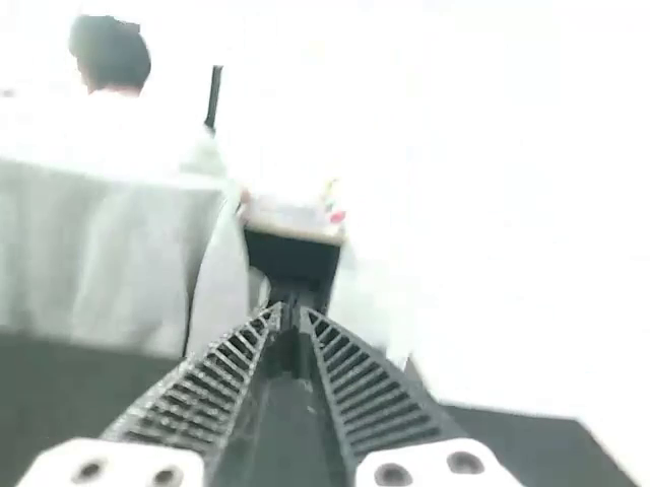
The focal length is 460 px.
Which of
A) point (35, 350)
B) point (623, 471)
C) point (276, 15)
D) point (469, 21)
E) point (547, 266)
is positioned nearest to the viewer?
point (623, 471)

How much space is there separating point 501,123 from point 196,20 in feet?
5.47

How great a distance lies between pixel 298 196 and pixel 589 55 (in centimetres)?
156.1

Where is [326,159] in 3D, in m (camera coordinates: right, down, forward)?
(0.034, -0.365, 2.222)

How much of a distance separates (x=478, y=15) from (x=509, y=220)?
0.63 meters

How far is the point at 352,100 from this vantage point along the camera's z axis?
7.046 feet

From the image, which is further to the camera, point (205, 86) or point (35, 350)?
point (205, 86)

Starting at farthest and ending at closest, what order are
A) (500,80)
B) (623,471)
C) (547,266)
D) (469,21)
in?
(469,21), (500,80), (547,266), (623,471)

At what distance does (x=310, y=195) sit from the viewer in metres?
2.29

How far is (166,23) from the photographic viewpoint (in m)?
2.24

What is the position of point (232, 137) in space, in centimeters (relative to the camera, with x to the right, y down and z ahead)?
(-43.6, -48.9, 230.2)

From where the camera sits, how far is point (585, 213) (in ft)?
2.69

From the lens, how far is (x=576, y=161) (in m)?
0.86

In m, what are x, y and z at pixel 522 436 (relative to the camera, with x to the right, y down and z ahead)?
(0.244, 0.243, 0.558)

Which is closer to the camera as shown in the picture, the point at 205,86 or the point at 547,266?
the point at 547,266

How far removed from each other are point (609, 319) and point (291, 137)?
5.666ft

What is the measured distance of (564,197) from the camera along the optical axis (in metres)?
0.88

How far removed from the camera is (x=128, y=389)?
55.5cm

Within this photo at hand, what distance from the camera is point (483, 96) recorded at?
121.5 centimetres

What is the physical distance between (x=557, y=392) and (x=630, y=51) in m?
0.60

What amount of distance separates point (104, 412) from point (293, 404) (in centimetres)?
21.0

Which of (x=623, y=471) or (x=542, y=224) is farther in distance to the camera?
(x=542, y=224)

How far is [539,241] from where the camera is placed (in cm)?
92.5
